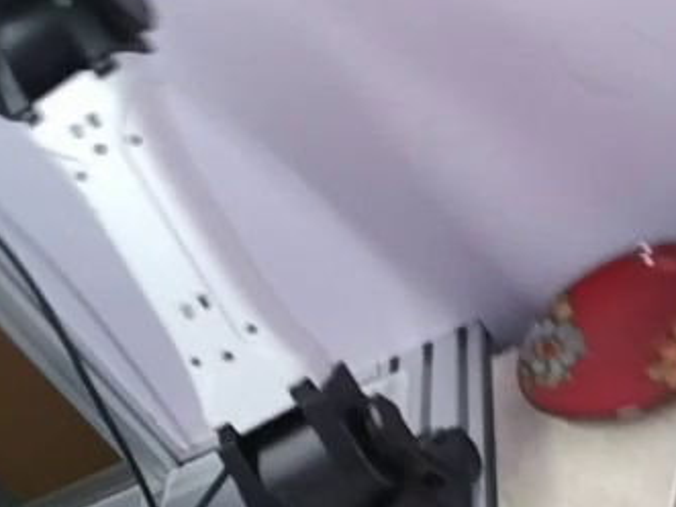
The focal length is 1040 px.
Work out how much farther the point at (80, 244) lies from the camera than the point at (368, 450) does. Give it in mm. A rough figure will do. Spell it out.
Answer: Two hundred sixty-one millimetres.
At what distance from the camera does the point at (529, 446) appear, in mm? A rough figure will do. Spell it out.
Answer: Six hundred thirty-one millimetres.
How much deeper does the point at (129, 307) sit in the image than the point at (615, 375), in mm? A rough figure will do. Spell it out.
Answer: One hundred eighty-one millimetres.
Compare the point at (268, 362) with the point at (68, 240): which one is closer to the camera?
Answer: The point at (268, 362).
Please give distance of the point at (615, 375) from the point at (68, 240). Give it in mm. A rough figure will do. Spell it out.
Answer: Four hundred fourteen millimetres.
distance the point at (368, 450) and the point at (80, 244)
Give it in mm. A rough figure will do. Spell it out.
Answer: Three hundred fifty-two millimetres.
